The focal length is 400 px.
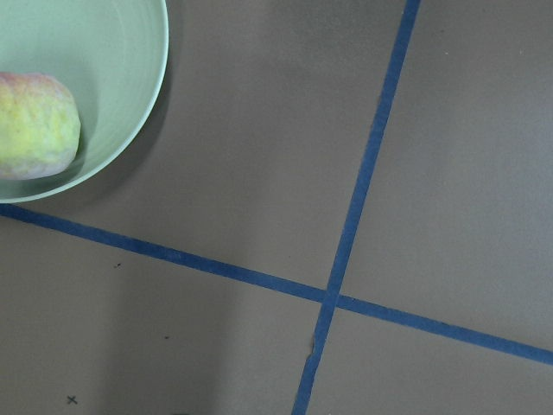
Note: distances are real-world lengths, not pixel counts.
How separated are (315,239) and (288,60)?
5.34 inches

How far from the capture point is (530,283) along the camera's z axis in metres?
0.302

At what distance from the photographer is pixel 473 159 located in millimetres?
300

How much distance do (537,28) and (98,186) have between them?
351 millimetres

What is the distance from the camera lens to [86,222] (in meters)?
0.299

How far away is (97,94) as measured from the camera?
28.8cm

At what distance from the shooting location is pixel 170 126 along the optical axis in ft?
0.980

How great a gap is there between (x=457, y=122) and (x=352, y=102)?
0.081 m

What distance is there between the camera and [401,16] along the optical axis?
0.299m

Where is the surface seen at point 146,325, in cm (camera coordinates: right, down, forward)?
(-9.8, 8.9, 30.0)

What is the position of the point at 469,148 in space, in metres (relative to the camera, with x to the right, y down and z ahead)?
(0.144, -0.044, 0.300)

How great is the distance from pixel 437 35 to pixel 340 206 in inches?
5.80

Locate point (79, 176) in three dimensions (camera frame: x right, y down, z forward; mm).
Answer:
(-133, -20, 268)

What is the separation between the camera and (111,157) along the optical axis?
267 mm

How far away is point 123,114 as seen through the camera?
279 mm

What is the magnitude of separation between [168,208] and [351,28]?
19.2 centimetres

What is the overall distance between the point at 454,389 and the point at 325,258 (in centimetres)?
14.0

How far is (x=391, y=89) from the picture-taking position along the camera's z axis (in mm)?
299
